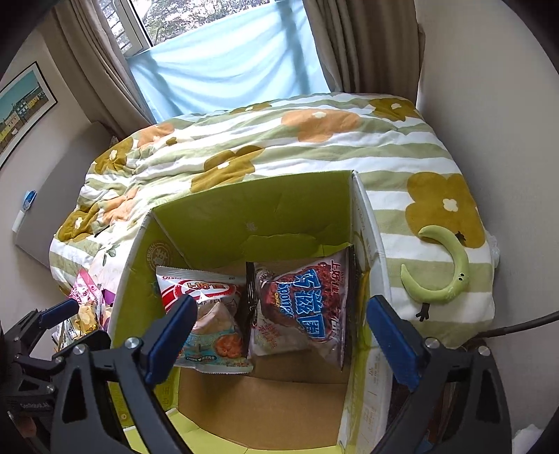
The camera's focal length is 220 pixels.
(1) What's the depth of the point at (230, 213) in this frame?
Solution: 23.8 cm
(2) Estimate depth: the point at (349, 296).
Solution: 17.7 cm
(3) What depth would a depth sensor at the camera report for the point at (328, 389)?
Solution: 18.4 cm
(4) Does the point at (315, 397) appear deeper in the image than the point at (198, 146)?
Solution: no
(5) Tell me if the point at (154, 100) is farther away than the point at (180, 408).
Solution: yes
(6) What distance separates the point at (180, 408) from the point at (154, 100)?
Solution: 173.7 cm
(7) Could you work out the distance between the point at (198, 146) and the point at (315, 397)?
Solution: 94.5 cm
